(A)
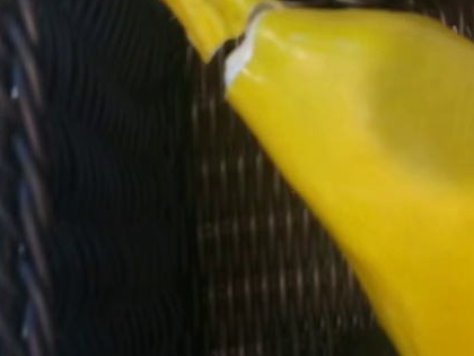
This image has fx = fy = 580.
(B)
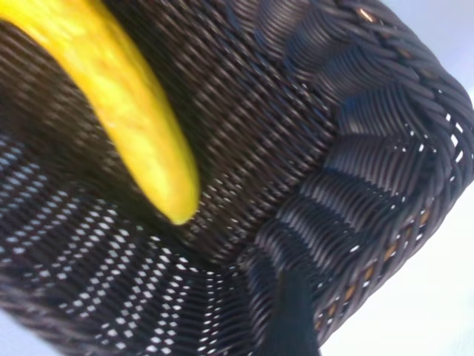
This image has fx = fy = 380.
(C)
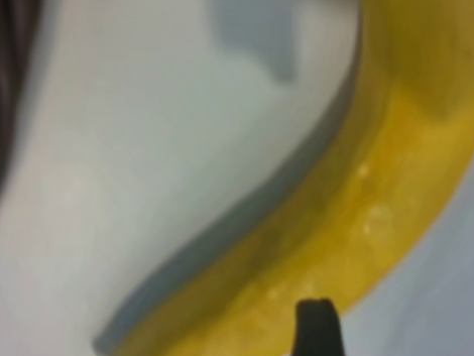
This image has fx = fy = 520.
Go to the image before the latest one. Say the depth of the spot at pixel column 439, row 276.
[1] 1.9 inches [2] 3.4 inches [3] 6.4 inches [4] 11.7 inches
[4]
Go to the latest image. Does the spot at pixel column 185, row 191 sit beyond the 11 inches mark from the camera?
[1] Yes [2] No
[2]
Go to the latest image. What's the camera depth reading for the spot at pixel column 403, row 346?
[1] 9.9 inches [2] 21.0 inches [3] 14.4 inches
[1]
